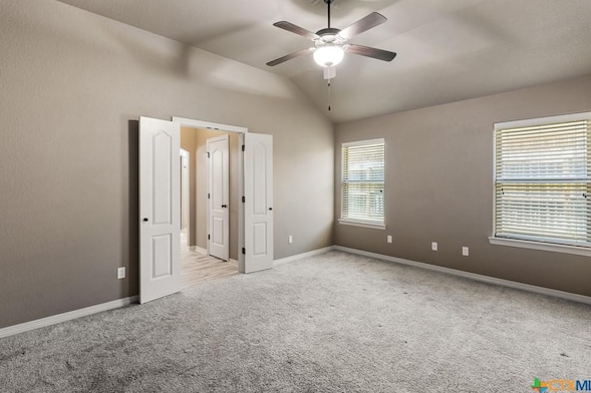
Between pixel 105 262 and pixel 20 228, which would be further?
pixel 105 262

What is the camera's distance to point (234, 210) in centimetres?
507

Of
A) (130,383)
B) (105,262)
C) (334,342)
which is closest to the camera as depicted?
(130,383)

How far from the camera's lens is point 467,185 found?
14.3 feet

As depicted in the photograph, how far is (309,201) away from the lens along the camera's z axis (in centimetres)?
559

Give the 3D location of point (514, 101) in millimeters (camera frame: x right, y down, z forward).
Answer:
(2851, -1239, 3917)

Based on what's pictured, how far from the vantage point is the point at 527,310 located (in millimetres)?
3257

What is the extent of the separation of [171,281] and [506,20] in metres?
4.68

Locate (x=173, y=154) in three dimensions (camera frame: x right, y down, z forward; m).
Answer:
(-1.51, -0.51, 3.69)

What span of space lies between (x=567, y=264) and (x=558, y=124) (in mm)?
1672

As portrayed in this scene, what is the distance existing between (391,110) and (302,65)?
1.72m

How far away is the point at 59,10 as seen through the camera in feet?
9.67

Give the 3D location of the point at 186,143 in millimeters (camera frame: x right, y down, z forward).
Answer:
(-2253, -1087, 6171)

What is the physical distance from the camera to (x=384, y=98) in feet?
16.0

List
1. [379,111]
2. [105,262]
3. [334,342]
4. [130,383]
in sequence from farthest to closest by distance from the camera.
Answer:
[379,111]
[105,262]
[334,342]
[130,383]

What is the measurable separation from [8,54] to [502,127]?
5.54 meters

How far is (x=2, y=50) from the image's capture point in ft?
8.75

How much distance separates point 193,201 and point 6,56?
3.77 metres

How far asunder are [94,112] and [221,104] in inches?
63.3

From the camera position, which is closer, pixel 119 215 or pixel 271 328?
pixel 271 328

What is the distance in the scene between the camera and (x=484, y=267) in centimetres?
422

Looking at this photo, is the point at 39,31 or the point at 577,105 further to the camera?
the point at 577,105

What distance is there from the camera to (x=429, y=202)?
188 inches
